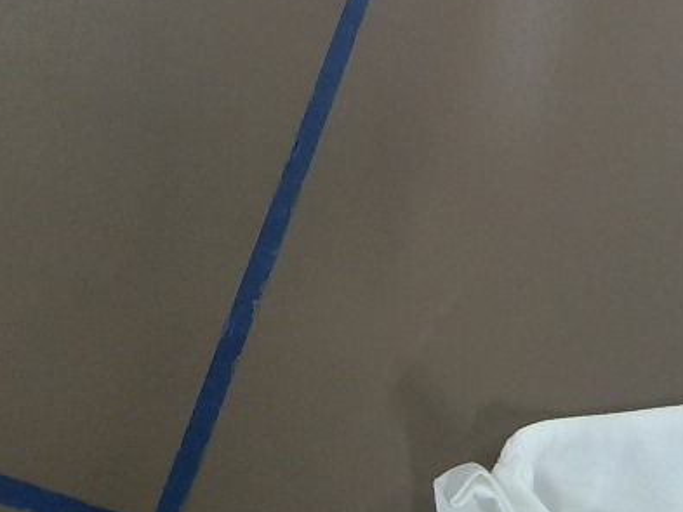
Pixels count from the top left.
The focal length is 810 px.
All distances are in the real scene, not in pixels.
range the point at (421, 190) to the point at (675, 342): 11.9 cm
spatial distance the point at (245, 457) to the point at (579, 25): 23.3 cm
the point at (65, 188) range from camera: 34.9 cm
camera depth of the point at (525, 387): 31.4 cm
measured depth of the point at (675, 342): 31.3 cm
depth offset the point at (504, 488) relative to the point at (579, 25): -4.8 cm
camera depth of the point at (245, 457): 31.5 cm
